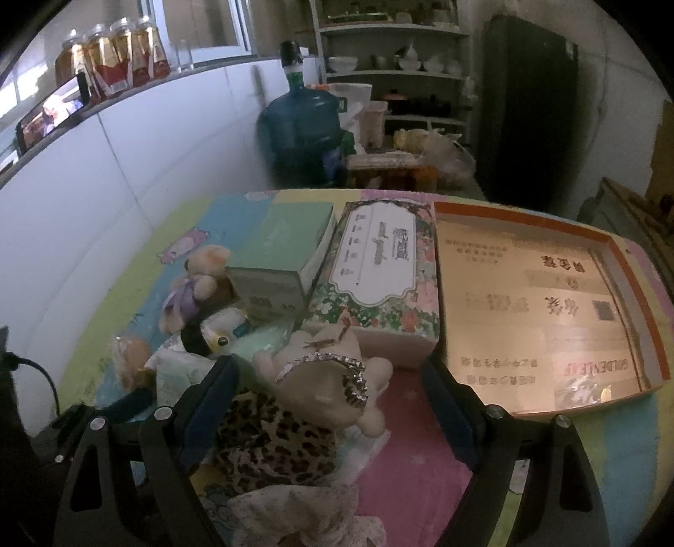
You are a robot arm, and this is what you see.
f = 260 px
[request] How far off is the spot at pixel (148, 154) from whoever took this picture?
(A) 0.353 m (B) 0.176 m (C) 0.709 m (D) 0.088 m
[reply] A
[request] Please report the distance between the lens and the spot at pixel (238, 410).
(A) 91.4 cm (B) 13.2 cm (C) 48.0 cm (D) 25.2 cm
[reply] B
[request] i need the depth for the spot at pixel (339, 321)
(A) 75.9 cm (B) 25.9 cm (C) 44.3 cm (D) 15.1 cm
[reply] D
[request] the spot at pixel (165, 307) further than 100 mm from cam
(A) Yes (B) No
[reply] A
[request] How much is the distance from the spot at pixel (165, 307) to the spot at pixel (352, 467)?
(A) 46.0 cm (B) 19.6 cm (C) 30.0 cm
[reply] B
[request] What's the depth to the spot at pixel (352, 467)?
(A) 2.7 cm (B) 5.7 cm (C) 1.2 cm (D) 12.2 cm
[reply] D
